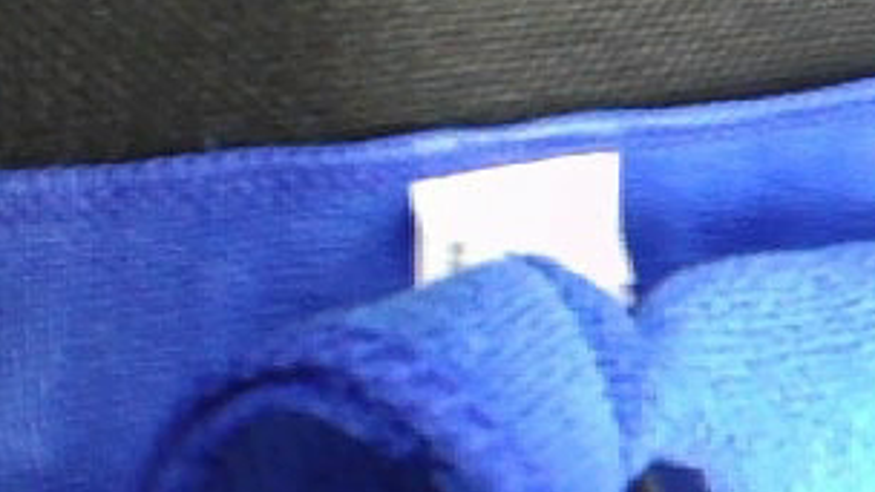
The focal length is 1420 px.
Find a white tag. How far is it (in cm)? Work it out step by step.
Pixel: (513, 222)
Edges: (414, 236), (624, 226)
Span in pixels = √((624 - 414)² + (236 - 226)²) = 210 px
Actual span ≈ 2.6 cm
Depth = focal length × actual span / span in pixels = 1420 × 2.6 / 210 = 17.6 cm
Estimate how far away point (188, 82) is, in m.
0.151
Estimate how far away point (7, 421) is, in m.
0.142
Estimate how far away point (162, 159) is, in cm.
14.9
